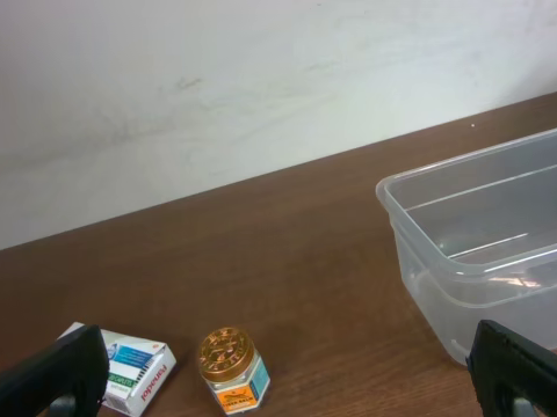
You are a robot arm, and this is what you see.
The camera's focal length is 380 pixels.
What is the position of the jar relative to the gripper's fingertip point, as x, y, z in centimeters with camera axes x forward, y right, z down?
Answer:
(15.8, -4.1, 6.8)
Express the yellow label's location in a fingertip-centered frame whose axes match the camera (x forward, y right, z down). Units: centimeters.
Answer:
(16.6, -3.9, 9.9)
